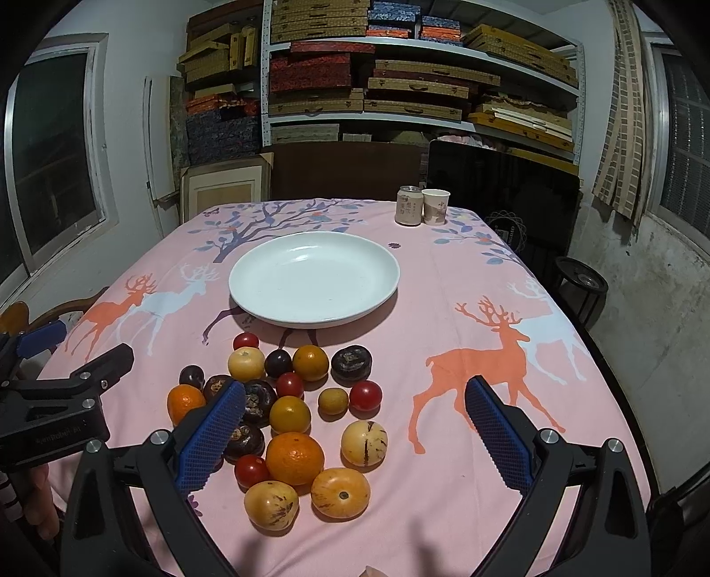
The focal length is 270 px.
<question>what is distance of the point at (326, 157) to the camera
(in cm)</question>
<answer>About 135.5 centimetres</answer>
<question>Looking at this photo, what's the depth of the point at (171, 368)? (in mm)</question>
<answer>About 274 millimetres</answer>
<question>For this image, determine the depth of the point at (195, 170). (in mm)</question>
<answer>About 1363 millimetres</answer>
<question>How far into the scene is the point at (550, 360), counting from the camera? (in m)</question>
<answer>About 0.291 metres</answer>
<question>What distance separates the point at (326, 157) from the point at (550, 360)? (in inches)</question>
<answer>About 56.9 inches</answer>
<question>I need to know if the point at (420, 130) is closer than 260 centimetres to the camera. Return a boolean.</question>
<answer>True</answer>
